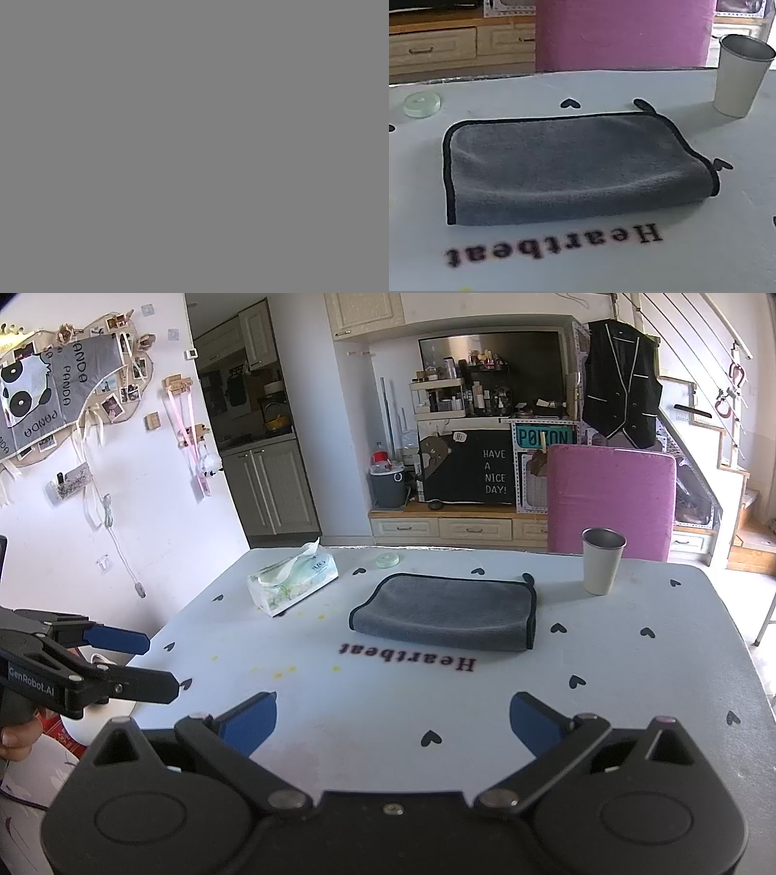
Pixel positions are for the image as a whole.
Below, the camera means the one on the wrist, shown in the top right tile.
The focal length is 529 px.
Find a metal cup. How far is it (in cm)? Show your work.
Location: (741, 74)
Opposite edges: (718, 66), (760, 86)
Span in the image = √((760 − 718)² + (86 − 66)²) = 47 px
True span ≈ 6.6 cm
Depth = focal length × true span ÷ span in the image = 529 × 6.6 ÷ 47 = 74.3 cm
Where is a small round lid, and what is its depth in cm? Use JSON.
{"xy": [421, 105], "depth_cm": 66.4}
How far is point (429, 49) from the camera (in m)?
2.058
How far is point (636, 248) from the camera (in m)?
0.540
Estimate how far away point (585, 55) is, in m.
2.043
